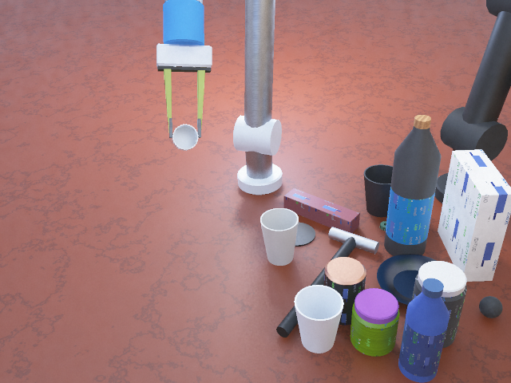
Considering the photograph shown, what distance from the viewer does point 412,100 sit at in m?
1.788

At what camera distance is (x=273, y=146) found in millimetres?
1280

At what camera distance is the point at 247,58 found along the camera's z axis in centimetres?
120.5

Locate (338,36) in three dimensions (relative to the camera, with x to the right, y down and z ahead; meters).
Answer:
(0.394, -0.734, 2.435)

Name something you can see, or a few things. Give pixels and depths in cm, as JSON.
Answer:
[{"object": "jar", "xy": [374, 321], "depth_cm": 84.9}]

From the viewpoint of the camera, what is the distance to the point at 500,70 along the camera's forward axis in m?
1.089

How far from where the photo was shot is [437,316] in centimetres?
77.5

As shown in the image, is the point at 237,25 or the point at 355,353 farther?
the point at 237,25

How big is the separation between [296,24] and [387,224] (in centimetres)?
179.4

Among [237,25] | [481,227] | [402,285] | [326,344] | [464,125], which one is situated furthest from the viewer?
[237,25]

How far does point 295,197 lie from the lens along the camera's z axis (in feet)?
4.100

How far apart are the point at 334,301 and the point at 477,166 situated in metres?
0.393

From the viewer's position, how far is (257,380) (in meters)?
0.868

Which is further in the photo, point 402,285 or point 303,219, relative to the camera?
point 303,219

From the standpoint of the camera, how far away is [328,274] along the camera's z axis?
3.011 ft

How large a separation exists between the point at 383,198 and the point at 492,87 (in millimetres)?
331

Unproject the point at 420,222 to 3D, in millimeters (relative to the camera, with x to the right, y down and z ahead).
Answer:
(336, 63, 1049)

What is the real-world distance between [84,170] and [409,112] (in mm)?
1045
